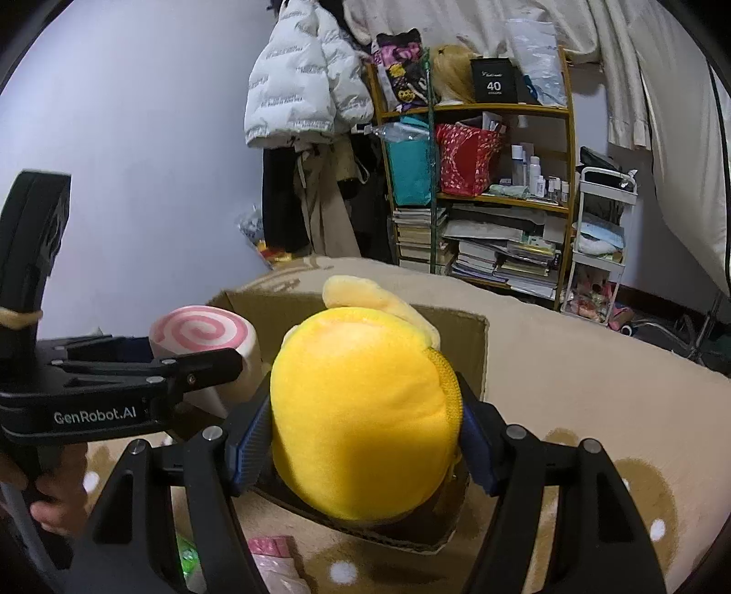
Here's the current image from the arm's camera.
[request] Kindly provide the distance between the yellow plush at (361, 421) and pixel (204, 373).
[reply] about 8.8 centimeters
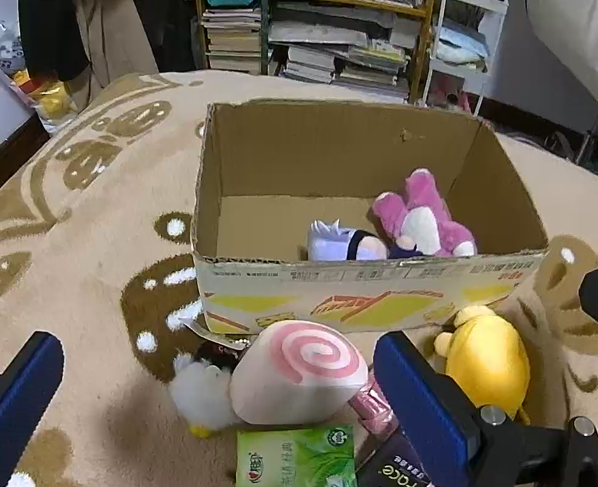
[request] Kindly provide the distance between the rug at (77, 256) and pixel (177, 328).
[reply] about 12.1 centimeters
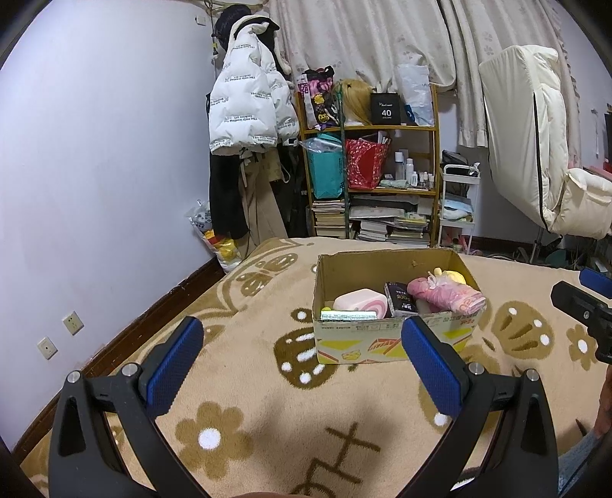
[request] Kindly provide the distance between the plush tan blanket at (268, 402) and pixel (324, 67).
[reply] about 146.4 centimeters
